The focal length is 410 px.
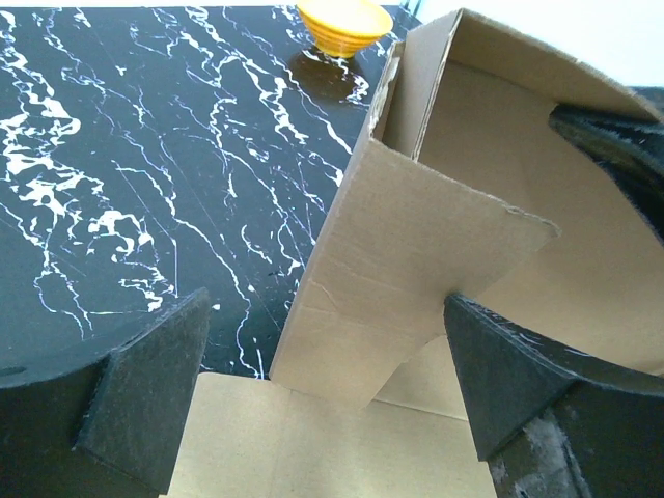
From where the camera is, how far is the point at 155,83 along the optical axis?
39.1 cm

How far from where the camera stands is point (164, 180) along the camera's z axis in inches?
12.50

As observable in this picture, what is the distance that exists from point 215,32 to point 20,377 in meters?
0.51

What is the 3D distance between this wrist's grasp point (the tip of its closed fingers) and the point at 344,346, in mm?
45

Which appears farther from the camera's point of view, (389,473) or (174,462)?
(389,473)

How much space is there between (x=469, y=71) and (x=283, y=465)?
20.5 centimetres

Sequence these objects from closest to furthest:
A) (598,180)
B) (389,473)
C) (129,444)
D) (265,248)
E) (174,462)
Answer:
(129,444) < (174,462) < (598,180) < (389,473) < (265,248)

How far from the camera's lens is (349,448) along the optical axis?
0.23 metres

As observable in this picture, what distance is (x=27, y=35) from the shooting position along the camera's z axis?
0.39 meters

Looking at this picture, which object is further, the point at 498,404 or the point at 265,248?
the point at 265,248

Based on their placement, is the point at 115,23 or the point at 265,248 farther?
the point at 115,23

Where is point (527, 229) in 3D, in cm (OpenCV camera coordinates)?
(5.5, -0.7, 11.4)

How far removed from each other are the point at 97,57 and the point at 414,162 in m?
0.42

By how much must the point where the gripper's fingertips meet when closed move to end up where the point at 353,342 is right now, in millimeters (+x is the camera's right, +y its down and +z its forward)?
(11, 21, 33)

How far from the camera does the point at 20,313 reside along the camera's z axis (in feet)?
0.75

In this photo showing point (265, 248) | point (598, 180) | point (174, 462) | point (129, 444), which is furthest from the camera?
point (265, 248)

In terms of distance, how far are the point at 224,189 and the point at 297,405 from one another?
18.1 cm

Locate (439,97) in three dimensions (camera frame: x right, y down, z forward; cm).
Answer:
(4.0, -5.8, 15.1)

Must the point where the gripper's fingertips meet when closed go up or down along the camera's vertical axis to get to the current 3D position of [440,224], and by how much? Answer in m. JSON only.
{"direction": "up", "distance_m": 0.028}

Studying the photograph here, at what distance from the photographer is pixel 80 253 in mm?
260

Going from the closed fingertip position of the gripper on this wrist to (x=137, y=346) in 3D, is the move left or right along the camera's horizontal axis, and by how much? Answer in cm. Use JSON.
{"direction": "left", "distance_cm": 4.5}

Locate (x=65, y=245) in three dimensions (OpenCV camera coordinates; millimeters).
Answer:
(-175, -5, 262)

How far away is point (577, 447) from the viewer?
0.07m

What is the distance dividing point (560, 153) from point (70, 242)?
286mm

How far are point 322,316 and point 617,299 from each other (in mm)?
180

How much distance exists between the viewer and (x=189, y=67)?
423 mm

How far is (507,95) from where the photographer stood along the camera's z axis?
0.479 ft
